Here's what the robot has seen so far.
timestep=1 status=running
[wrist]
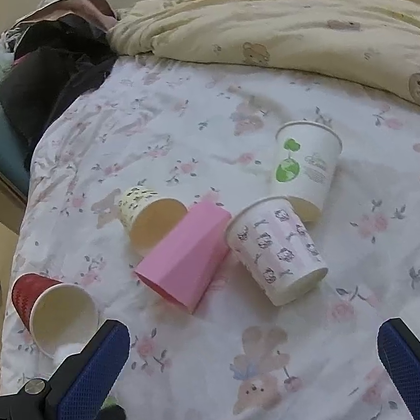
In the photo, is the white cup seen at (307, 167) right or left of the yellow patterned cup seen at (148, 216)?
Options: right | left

right

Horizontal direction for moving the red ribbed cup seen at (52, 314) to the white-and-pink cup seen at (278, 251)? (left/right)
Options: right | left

right

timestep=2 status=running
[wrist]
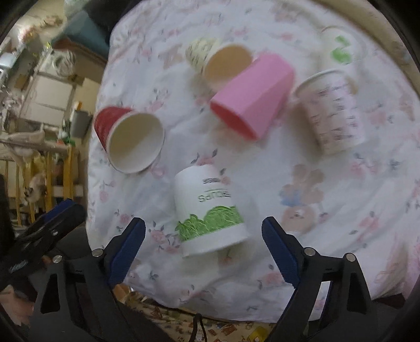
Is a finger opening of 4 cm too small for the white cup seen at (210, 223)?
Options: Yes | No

Yes

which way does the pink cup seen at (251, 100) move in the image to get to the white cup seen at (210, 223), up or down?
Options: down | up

down

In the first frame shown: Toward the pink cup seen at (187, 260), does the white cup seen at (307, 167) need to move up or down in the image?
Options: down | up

down

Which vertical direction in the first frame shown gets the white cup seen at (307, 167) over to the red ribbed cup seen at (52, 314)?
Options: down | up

down

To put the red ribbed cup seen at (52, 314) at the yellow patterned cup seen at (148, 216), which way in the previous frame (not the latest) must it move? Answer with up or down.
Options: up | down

up

